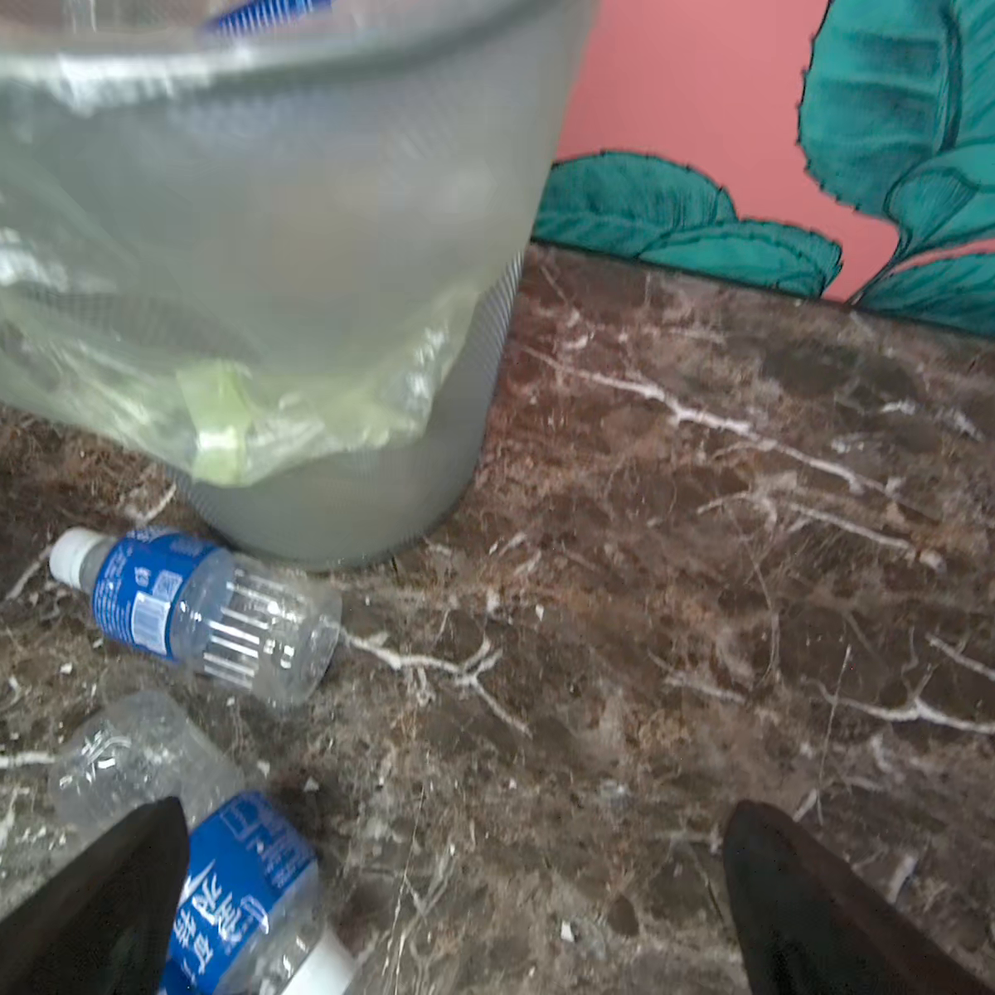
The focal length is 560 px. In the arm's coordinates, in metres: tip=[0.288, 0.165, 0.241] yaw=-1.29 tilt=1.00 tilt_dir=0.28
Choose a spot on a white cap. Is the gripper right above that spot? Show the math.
White cap: at (79, 541)
Spot straight below the gripper: (443, 853)
Gap right in the picture: about -0.206 m
Gap up in the picture: about 0.144 m
Picture right, in the arm's axes = (cos(yaw), sin(yaw)) = (cos(-1.29), sin(-1.29)) = (0.277, -0.961)
Picture up, in the arm's axes = (-sin(yaw), cos(yaw)) = (0.961, 0.277)
Move = gap right * picture right + gap up * picture up = -0.206 * (0.277, -0.961) + 0.144 * (0.961, 0.277) = (0.081, 0.238) m
New position = tip + move = (0.288, 0.165) + (0.081, 0.238) = (0.369, 0.403) m
Distance to move = sqrt(0.081^2 + 0.238^2) = 0.251 m
Lined up (within 0.02 m)? 0.251 >= 0.02, so no
